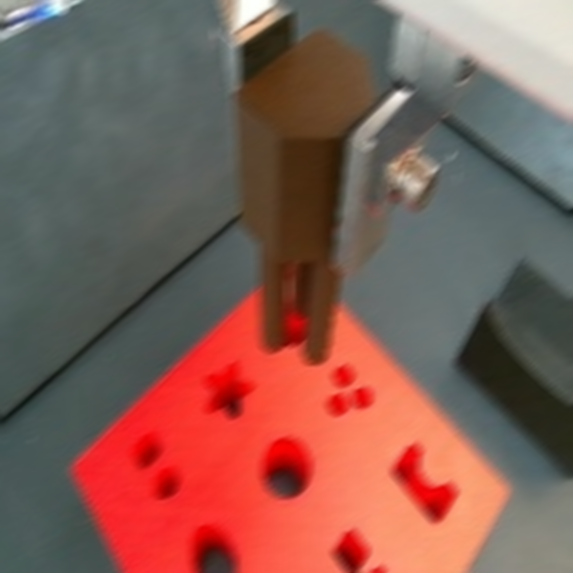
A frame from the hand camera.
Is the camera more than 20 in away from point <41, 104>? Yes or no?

no

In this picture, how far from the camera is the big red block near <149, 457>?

13.6 in

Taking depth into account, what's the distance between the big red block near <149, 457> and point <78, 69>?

10.5 in

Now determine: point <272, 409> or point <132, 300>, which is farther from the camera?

point <132, 300>

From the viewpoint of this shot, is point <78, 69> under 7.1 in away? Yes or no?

no

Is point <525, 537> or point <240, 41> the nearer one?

point <240, 41>

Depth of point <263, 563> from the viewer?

11.7 in

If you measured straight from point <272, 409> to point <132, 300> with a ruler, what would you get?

7.0 in

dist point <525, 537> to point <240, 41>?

14.7 in

